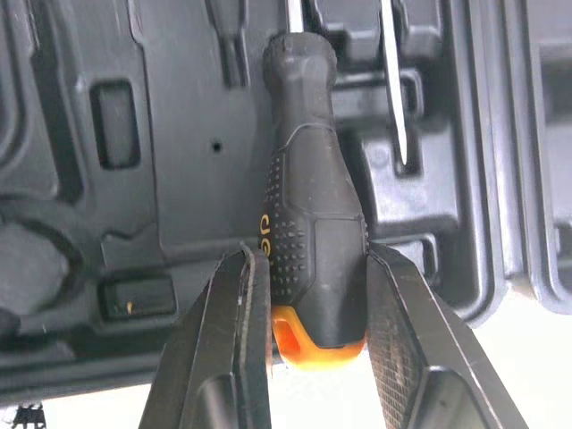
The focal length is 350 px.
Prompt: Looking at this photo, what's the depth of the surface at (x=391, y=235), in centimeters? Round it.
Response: The depth is 12 cm.

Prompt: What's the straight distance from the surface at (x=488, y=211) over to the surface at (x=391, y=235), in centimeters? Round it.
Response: I'd say 3 cm.

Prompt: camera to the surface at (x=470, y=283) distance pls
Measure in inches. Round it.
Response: 5 in or so.

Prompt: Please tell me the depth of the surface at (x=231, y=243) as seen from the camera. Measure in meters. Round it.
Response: It's roughly 0.12 m from the lens.

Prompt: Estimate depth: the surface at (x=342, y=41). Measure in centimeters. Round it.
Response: That's 11 cm.

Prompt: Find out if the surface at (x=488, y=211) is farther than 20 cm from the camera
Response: No.

